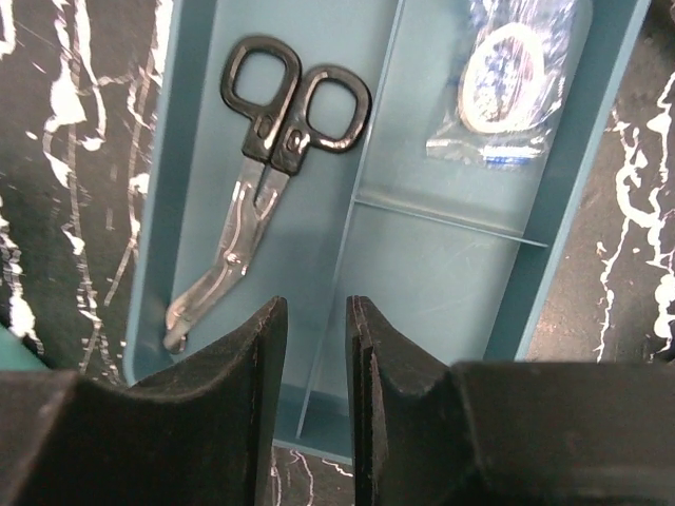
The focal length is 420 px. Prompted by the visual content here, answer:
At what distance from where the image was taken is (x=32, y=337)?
204 mm

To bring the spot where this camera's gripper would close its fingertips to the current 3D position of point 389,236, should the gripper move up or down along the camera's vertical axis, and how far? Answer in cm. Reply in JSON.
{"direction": "up", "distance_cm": 2.5}

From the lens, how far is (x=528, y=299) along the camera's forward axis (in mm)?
159

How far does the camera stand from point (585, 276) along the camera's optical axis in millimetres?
178

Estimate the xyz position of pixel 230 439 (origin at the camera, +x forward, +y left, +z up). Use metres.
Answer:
(0.067, 0.018, -0.030)

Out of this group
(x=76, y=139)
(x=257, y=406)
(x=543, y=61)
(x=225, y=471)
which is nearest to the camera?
(x=225, y=471)

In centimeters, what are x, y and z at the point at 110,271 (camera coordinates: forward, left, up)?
(19.4, 10.7, -0.7)

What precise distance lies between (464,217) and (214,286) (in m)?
0.110

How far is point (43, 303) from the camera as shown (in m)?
0.200

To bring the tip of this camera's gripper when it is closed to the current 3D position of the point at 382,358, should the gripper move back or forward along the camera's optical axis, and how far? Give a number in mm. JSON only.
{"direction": "back", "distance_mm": 64}

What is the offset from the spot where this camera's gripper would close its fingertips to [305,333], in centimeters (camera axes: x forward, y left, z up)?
(3.4, 0.6, -1.7)

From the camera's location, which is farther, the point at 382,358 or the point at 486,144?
the point at 486,144

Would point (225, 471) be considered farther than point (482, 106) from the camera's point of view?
No

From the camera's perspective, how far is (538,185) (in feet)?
0.561

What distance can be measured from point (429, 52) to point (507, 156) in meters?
0.052

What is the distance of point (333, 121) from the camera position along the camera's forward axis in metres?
0.171

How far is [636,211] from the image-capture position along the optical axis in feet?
0.561

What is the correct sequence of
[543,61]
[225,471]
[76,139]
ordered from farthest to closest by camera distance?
[76,139], [543,61], [225,471]

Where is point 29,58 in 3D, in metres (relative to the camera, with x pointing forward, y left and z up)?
(0.178, 0.134, 0.086)

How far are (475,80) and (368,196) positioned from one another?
6.1 cm

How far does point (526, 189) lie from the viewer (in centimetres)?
17.2

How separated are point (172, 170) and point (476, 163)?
0.122m

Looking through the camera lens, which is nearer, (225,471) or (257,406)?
(225,471)

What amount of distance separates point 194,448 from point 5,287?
0.671 feet

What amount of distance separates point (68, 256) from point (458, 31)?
0.198 m

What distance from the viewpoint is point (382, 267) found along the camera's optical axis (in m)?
0.179

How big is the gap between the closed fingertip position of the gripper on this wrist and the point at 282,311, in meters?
0.018
